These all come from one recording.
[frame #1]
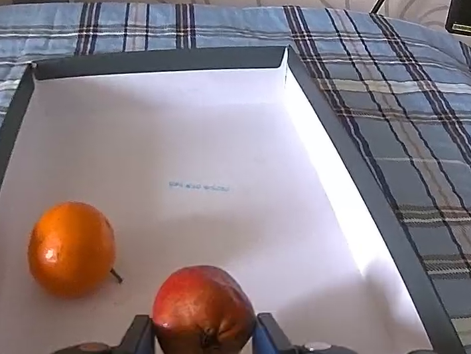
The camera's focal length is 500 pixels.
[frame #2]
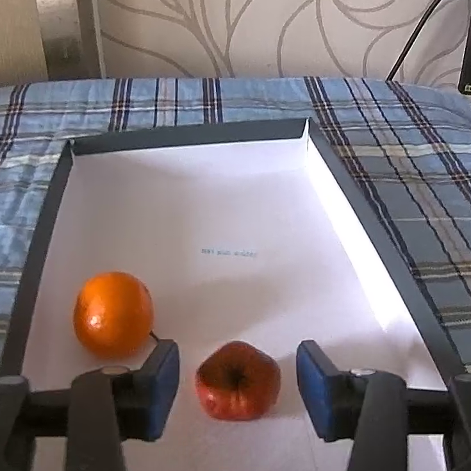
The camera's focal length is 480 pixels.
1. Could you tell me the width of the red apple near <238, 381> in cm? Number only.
3.3
